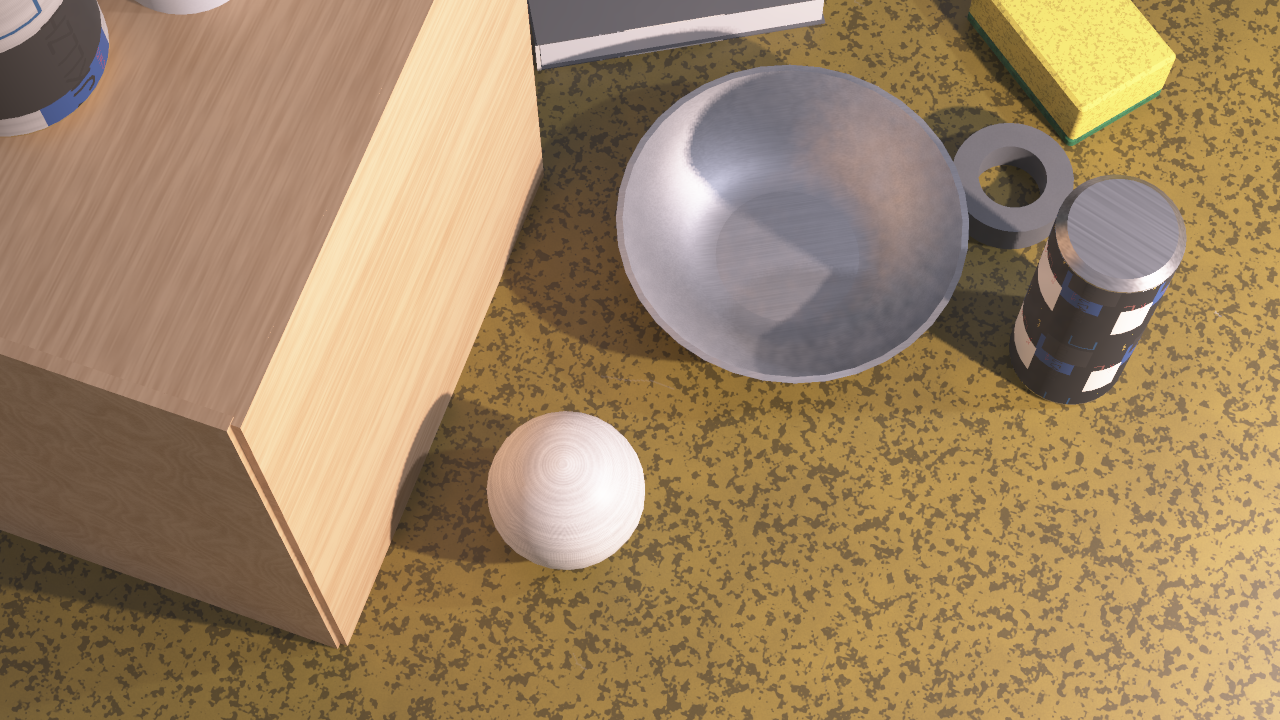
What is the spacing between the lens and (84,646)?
3.170 ft

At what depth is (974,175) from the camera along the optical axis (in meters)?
1.03

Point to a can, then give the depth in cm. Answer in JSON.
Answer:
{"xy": [1096, 287], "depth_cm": 88.8}

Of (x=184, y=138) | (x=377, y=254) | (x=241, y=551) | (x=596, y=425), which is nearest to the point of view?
(x=184, y=138)

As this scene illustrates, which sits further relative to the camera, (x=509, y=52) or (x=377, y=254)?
(x=509, y=52)

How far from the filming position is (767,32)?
3.546 feet

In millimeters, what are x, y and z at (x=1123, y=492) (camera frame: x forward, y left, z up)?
(991, -217, -60)

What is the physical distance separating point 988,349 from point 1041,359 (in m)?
0.05

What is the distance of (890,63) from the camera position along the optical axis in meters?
1.07

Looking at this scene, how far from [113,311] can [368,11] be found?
0.455 feet

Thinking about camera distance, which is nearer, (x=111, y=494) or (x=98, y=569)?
(x=111, y=494)

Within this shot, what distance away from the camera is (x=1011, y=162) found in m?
1.05

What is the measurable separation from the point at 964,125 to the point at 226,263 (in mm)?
447

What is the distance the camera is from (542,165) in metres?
1.04

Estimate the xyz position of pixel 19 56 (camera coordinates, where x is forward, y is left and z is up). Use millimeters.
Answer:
(707, 199, 97)

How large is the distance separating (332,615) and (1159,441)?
37.9 centimetres

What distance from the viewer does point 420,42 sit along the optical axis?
77.3 cm

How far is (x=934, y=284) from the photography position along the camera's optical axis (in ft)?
3.27
